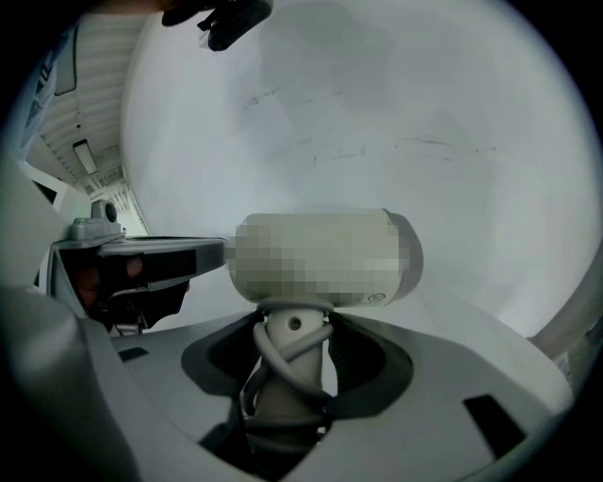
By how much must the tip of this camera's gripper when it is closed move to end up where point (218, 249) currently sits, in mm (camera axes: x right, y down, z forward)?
(-67, -46, 10)

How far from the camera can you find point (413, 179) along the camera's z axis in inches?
6.58

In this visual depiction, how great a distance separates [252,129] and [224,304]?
462mm

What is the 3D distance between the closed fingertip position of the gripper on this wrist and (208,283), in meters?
0.41

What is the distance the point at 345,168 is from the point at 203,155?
39.8 cm

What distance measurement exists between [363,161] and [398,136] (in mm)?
62

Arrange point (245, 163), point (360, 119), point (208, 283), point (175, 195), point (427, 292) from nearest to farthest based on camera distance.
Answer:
point (360, 119)
point (427, 292)
point (245, 163)
point (208, 283)
point (175, 195)

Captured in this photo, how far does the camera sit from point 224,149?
289mm

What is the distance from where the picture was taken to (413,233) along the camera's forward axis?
7.43 inches

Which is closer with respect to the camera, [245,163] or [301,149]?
[301,149]

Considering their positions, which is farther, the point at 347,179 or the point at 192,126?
the point at 192,126

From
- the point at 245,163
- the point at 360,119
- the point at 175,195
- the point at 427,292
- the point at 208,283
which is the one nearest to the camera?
the point at 360,119

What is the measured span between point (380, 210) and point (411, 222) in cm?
5.8

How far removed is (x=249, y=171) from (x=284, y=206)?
116 mm

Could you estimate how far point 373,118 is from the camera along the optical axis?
5.82 inches

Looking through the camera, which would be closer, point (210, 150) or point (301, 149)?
point (301, 149)

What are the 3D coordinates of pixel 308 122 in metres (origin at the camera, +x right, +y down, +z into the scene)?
(0.012, -0.190, 0.189)

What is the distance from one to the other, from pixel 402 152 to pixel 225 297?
50.9 cm

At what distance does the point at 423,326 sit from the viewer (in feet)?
0.68

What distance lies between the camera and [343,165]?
0.675 ft

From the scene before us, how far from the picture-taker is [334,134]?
0.604 feet

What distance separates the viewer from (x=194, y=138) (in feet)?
1.02

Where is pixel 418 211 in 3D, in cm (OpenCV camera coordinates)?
(18.7, -4.7, 18.5)

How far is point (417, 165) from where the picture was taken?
15.4 centimetres

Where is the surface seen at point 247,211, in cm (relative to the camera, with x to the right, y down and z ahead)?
(-14.7, -8.2, 37.1)

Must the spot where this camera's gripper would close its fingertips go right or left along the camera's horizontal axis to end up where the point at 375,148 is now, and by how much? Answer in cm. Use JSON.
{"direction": "right", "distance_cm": 11.5}

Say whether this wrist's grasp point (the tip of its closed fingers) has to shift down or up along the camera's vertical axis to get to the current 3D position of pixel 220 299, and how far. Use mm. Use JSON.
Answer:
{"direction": "down", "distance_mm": 127}
